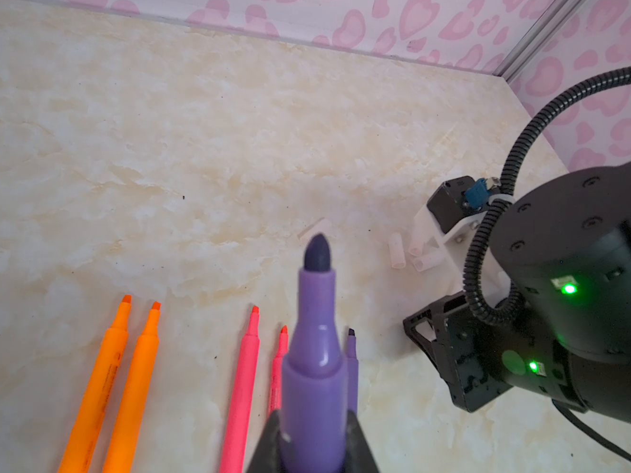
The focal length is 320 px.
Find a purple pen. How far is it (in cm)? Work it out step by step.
Pixel: (314, 368)
Edge pixels: (281, 381), (347, 383)
Size in the image = √((347 - 281)² + (383 - 381)²) = 66 px
Physical size ≈ 1.3 cm
Distance from the camera = focal length · physical size / size in the image = 320 · 1.3 / 66 = 6.3 cm
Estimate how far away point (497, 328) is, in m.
0.213
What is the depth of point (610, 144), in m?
0.587
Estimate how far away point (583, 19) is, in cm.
60.1
